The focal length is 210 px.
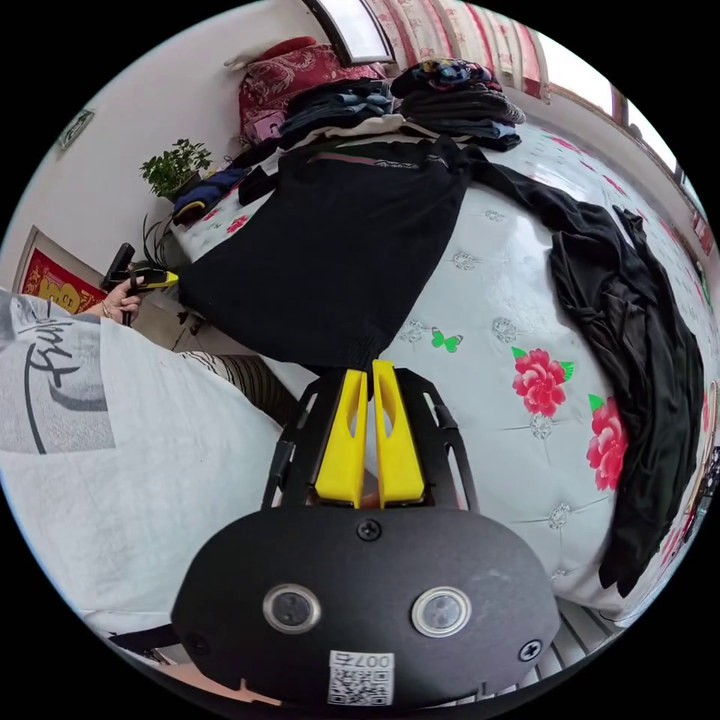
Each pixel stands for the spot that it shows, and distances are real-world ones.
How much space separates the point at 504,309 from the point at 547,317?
0.074 metres

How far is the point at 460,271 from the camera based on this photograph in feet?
0.926

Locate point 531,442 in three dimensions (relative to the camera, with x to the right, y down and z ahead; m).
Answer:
(0.208, 0.092, 0.197)

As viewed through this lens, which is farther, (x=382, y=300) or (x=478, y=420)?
(x=382, y=300)

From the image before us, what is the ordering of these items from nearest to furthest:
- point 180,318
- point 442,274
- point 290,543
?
point 290,543
point 442,274
point 180,318

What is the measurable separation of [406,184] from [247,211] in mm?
529

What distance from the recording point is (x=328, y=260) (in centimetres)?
33.2

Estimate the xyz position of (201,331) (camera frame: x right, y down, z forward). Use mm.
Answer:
(-1592, -364, 1723)

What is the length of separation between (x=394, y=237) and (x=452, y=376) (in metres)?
0.250

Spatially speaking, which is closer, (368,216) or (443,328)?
(443,328)

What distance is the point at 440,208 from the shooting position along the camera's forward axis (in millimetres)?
319

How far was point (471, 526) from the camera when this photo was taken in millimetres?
42

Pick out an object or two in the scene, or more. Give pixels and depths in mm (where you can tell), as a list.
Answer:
- loose black garment [637,315]
- bed [487,330]: 250 mm
- black long sleeve [330,247]: 341 mm

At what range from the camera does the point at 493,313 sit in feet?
0.831

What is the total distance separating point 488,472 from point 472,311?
20.9 centimetres

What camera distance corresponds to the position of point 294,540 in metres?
0.042

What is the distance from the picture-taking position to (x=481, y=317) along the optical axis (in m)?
0.256

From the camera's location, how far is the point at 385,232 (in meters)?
0.325
